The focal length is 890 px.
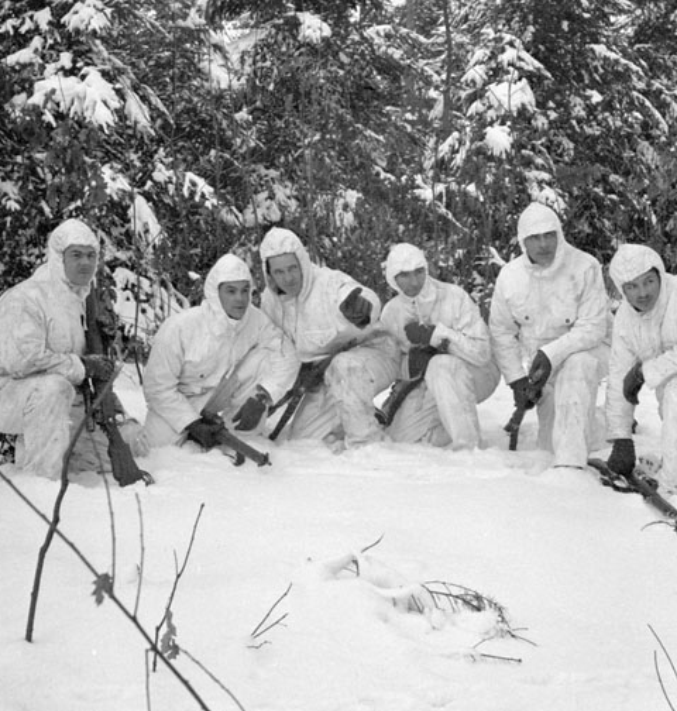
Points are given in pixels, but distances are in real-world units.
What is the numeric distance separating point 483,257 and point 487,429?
2944 millimetres

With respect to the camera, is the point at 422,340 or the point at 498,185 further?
the point at 498,185

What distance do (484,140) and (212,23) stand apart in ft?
11.2

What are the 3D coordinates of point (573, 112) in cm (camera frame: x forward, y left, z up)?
(1064, -283, 293)

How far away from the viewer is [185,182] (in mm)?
7799

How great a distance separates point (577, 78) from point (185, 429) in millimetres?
7899

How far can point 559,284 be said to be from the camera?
5316 mm

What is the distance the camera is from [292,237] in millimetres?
5466

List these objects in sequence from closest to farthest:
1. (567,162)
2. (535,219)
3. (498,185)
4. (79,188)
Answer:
1. (535,219)
2. (79,188)
3. (498,185)
4. (567,162)

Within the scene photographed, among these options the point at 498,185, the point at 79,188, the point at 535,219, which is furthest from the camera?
the point at 498,185

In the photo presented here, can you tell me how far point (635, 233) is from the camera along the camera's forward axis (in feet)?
34.0

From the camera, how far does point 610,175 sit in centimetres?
1077

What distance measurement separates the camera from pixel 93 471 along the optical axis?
192 inches

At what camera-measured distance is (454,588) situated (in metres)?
3.16

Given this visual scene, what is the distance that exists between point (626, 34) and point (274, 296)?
34.5ft

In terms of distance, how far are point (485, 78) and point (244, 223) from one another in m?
3.13

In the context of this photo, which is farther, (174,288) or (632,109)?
(632,109)

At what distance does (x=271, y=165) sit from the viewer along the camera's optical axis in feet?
34.2

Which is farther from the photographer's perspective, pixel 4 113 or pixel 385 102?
pixel 385 102

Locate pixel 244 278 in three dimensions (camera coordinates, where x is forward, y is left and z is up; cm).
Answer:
(526, 55, 45)

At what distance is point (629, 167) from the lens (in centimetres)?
1060

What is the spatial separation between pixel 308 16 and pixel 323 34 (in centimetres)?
35

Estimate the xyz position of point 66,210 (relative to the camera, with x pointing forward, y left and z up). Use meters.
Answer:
(7.29, 2.19, 1.17)
